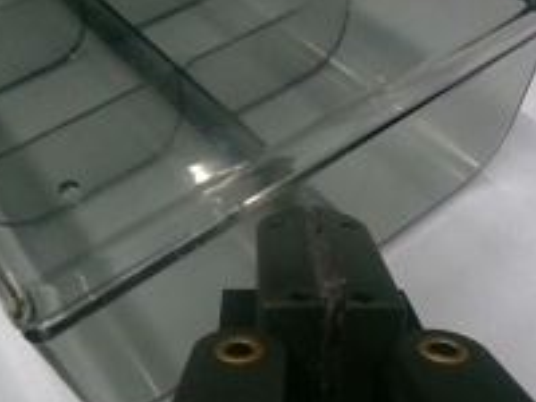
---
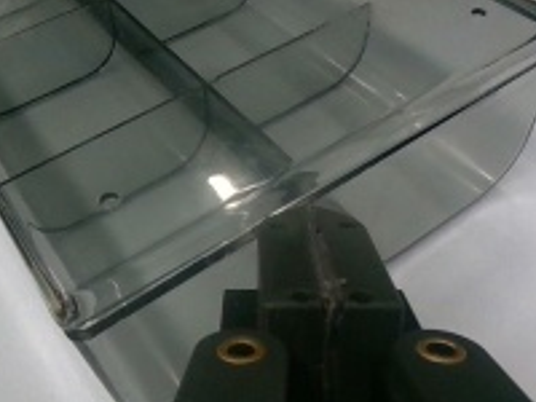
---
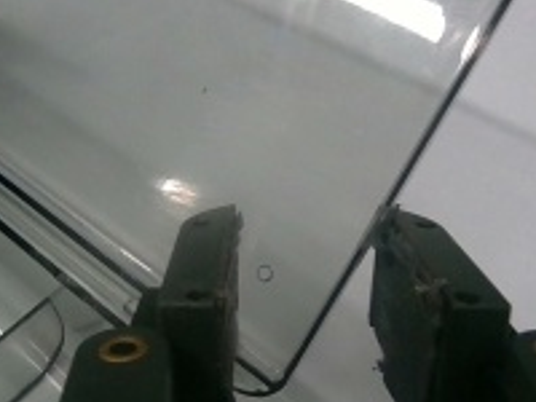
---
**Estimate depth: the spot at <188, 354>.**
7.3 centimetres.

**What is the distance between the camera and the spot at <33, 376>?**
14.7 centimetres.

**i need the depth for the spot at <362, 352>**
15.4 centimetres.

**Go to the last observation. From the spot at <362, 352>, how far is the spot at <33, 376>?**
8.7 centimetres.

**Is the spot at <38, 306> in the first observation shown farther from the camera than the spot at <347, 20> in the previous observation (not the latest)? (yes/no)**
No.

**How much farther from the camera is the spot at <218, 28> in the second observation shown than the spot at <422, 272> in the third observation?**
13.9 centimetres.

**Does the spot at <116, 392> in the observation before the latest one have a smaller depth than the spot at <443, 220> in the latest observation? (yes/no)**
Yes.

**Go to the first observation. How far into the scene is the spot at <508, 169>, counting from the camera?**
15.9 centimetres.

